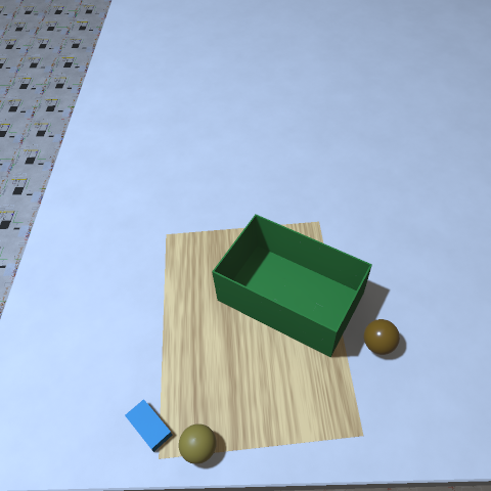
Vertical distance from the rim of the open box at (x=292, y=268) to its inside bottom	6.8 centimeters
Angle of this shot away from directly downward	36 degrees
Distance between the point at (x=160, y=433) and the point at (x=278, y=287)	23.2 centimeters
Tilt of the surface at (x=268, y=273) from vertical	90 degrees
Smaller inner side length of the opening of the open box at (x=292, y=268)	10.0 centimeters
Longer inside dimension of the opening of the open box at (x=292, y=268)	16.2 centimeters
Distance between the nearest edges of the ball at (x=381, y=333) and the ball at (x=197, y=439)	20.4 centimeters
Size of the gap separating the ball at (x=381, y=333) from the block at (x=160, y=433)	24.6 centimeters
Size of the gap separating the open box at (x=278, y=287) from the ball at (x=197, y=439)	14.6 centimeters
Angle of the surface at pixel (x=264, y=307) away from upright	0 degrees
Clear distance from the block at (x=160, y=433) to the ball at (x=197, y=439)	1.5 centimeters
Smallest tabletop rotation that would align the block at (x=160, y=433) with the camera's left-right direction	48 degrees
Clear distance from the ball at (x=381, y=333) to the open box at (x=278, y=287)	2.3 centimeters
